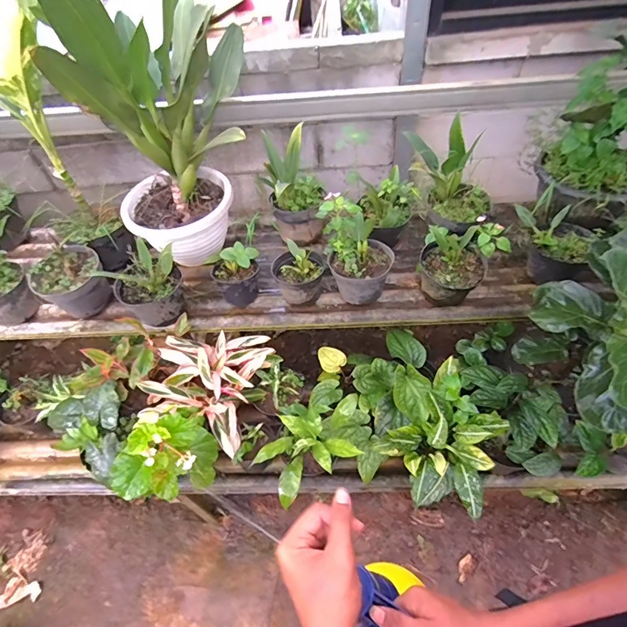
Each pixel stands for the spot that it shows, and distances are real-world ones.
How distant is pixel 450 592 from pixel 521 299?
968 mm

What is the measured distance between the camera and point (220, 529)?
143.8 cm

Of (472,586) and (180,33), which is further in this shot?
(472,586)

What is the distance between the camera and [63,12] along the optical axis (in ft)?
2.716

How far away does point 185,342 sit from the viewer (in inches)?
46.23

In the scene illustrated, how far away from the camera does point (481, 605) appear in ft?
4.138

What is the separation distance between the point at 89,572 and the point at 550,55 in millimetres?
2526

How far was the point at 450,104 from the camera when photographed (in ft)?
4.205

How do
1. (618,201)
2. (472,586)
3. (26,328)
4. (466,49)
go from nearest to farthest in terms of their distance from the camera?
(618,201)
(26,328)
(472,586)
(466,49)

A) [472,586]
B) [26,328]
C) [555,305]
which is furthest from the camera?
[472,586]

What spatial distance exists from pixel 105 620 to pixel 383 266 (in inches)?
57.37

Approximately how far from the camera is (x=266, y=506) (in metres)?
1.499

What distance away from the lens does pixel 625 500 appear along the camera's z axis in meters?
1.382

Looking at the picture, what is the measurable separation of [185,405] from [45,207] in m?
0.741

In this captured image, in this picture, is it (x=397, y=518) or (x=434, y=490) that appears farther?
(x=397, y=518)

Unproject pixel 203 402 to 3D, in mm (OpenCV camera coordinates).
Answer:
(-311, 252, 1127)

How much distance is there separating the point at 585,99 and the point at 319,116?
0.754 meters

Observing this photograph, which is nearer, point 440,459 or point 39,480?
point 440,459

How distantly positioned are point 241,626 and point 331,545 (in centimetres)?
121.9

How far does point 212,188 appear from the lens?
4.074ft

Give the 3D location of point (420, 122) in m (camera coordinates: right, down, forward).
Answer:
(0.417, -0.745, 1.553)

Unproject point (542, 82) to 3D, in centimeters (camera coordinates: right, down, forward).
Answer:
(67.1, -67.9, 116.9)

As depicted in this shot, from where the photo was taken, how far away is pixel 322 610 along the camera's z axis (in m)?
0.354
